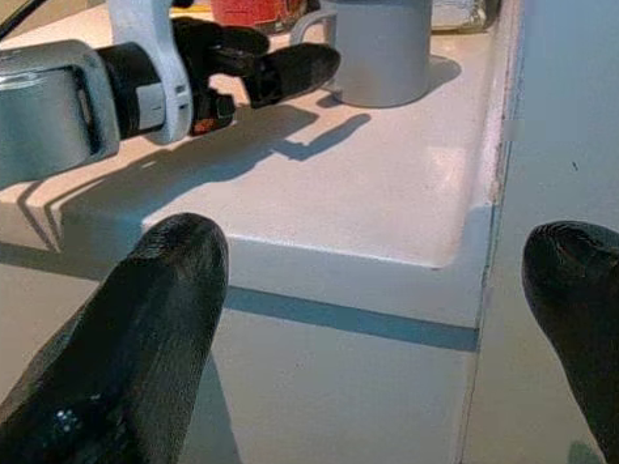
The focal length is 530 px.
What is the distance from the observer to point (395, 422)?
1.044ft

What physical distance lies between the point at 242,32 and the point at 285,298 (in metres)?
0.15

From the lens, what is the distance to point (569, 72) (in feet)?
0.53

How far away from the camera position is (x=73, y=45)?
23.2cm

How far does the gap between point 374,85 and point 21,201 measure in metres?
0.23

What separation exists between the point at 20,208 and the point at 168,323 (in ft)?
0.88

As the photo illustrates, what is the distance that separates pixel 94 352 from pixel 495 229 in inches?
7.00

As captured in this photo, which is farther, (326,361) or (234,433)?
(234,433)

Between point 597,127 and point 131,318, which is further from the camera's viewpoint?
point 597,127

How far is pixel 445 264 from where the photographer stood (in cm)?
22.6

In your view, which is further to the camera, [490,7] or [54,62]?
[490,7]

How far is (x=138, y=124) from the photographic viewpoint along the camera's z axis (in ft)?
0.84

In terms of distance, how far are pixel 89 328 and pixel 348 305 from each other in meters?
0.20

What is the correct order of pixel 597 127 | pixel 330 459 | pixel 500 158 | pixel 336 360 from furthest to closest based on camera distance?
pixel 330 459, pixel 336 360, pixel 500 158, pixel 597 127

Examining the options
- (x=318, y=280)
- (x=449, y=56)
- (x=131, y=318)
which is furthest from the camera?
(x=449, y=56)

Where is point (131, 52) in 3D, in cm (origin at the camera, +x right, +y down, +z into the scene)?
(-8.5, -8.5, 25.0)

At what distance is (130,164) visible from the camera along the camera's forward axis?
32.6 centimetres

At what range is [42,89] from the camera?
0.703 feet

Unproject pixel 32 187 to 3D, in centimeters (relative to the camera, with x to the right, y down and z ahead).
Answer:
(-15.9, -2.6, 31.0)

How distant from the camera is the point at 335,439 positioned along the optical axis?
352mm

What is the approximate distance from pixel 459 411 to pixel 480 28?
34.6 cm

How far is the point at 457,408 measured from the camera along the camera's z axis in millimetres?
290

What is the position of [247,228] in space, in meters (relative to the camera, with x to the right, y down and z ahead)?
(-0.030, -0.002, 0.262)
